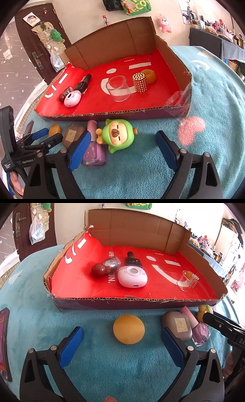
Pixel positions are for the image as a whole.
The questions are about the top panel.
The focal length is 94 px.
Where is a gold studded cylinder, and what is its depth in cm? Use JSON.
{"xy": [139, 83], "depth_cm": 15.9}
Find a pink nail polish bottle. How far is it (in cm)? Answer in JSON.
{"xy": [93, 149], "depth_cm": 11.3}
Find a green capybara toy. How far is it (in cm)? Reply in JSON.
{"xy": [118, 134], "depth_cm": 10.5}
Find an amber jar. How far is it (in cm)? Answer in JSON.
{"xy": [149, 76], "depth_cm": 17.3}
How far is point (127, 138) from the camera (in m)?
0.106
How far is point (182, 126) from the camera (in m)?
0.109
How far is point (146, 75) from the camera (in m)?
0.174
